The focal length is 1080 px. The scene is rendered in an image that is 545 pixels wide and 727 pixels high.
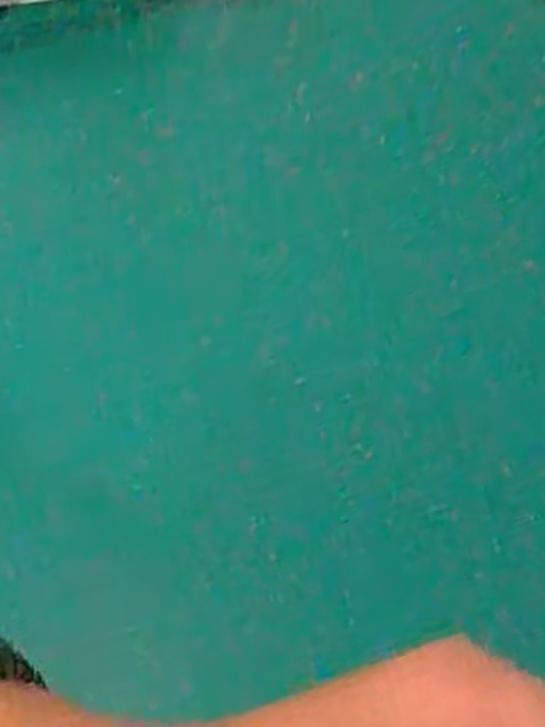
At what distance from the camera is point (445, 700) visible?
0.19m

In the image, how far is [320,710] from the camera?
19.7 cm

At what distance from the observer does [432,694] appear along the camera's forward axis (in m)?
0.19

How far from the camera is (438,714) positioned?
7.35 inches
